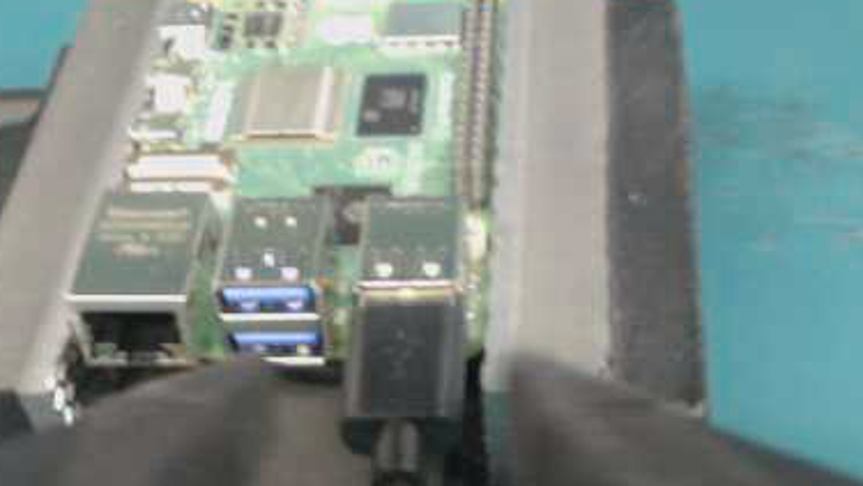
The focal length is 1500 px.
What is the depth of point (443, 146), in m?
0.226
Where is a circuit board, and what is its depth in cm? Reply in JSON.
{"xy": [219, 243], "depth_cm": 20.4}
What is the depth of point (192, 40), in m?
0.246
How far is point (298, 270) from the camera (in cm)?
18.8
